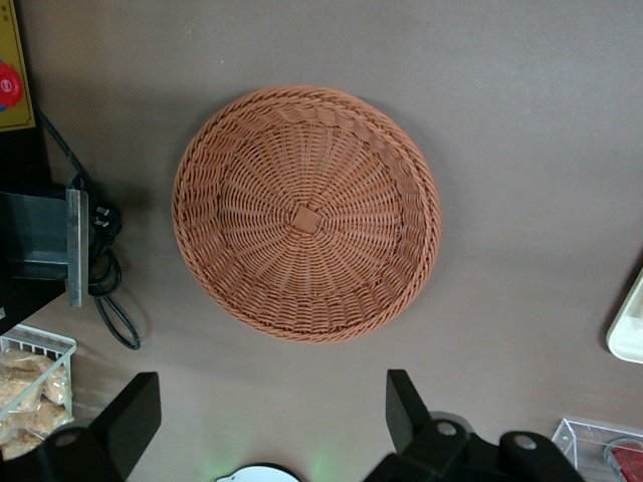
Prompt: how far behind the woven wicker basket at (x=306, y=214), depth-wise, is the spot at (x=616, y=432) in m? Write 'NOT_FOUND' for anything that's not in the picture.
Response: Approximately 0.091 m

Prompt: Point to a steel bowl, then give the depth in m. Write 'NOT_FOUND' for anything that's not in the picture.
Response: NOT_FOUND

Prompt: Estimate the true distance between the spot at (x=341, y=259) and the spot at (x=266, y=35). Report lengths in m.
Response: Approximately 0.256 m

